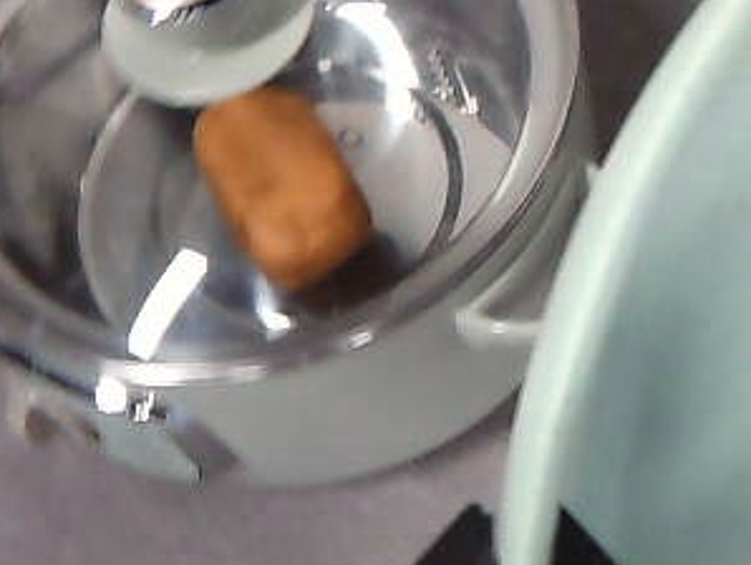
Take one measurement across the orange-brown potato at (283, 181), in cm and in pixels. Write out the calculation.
Actual size ~ 4.7 cm
Edge pixels: (225, 213), (339, 153)
Apparent size = sqrt((339 - 225)**2 + (213 - 153)**2) = 129 px
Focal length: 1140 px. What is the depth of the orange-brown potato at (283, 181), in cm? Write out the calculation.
Distance from the camera = focal length * actual size / apparent size = 1140 * 4.7 / 129 = 41.5 cm
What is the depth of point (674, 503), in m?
0.145
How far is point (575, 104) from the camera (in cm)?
38.1
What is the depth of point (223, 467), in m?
0.408
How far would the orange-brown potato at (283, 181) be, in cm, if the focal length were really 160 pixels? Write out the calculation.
Distance from the camera = focal length * actual size / apparent size = 160 * 4.7 / 129 = 5.8 cm
